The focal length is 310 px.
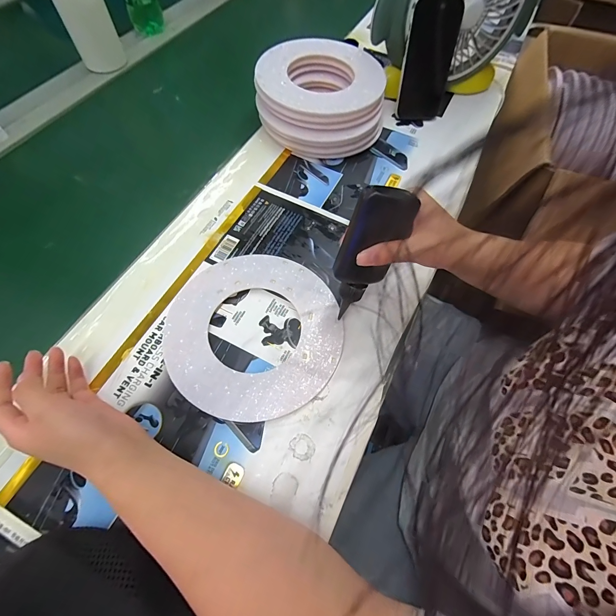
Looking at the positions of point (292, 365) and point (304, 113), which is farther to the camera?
point (304, 113)

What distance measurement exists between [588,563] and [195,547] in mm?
250

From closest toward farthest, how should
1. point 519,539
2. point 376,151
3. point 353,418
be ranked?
1. point 519,539
2. point 353,418
3. point 376,151

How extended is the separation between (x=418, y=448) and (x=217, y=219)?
1.446ft

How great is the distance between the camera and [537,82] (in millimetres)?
645

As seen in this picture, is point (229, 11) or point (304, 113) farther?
point (229, 11)

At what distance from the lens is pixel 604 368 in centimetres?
23.8

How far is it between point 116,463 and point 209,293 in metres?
0.19

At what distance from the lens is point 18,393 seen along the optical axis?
9.62 inches

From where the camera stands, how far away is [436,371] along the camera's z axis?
51.9cm

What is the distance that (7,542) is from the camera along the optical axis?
26.2 cm

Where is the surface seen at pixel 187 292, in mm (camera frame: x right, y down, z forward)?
(-141, -18, 368)

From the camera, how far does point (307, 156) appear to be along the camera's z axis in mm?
487

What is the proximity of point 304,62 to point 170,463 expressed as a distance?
58.6cm

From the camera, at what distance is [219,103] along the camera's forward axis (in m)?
0.68

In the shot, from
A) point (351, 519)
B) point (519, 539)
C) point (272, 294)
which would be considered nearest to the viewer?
point (519, 539)

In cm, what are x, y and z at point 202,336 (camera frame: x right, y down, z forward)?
(-11.6, 3.1, 34.6)

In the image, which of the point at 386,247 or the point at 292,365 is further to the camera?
the point at 292,365

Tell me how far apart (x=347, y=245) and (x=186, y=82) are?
588 mm

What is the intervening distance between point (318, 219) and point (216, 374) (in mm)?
247

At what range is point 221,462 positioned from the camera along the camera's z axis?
0.973 feet

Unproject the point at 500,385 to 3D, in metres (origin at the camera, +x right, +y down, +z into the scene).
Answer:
(0.195, 0.079, 0.318)

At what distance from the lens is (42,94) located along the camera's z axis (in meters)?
0.53
